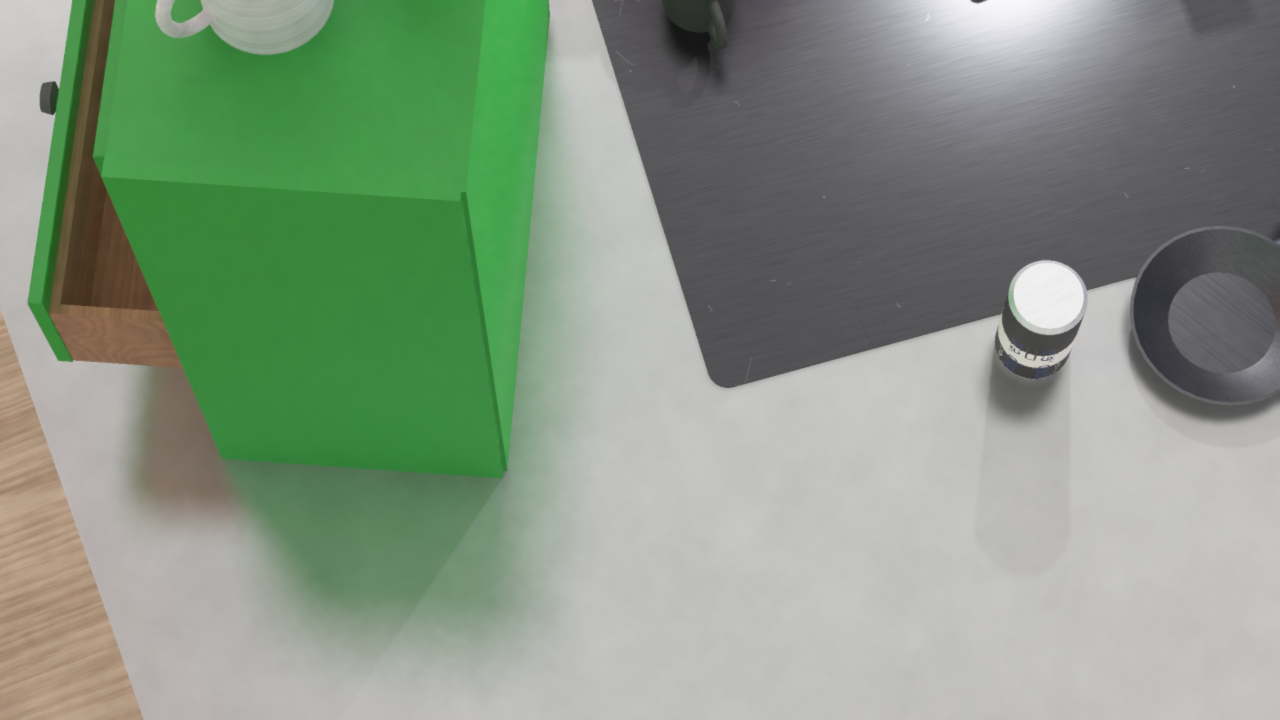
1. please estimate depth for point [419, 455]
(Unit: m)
Approx. 2.68 m.
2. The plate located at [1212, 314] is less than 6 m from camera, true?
Yes.
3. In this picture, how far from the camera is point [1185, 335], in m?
Approx. 2.76 m.
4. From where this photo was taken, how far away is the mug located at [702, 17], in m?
Approx. 2.83 m.
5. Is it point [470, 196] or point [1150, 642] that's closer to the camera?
Point [470, 196].
